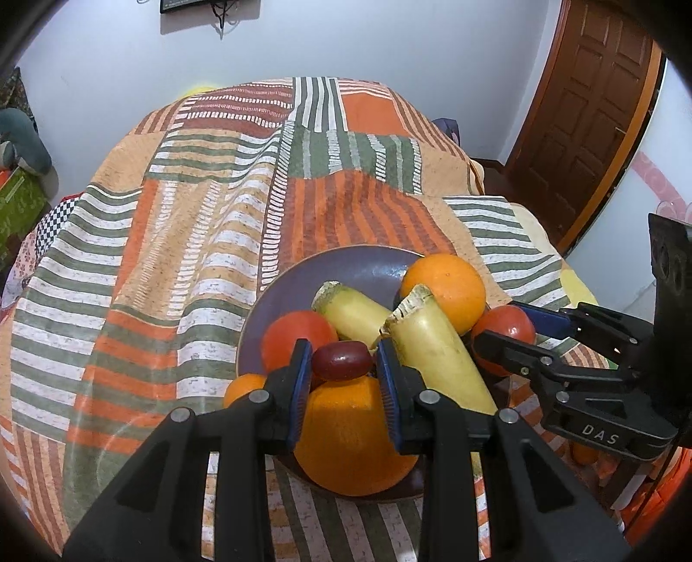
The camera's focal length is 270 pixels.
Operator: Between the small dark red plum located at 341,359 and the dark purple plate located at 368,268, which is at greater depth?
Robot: the dark purple plate
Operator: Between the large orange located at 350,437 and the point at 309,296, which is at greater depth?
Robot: the point at 309,296
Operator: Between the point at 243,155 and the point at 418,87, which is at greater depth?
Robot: the point at 418,87
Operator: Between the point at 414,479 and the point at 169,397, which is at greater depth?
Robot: the point at 169,397
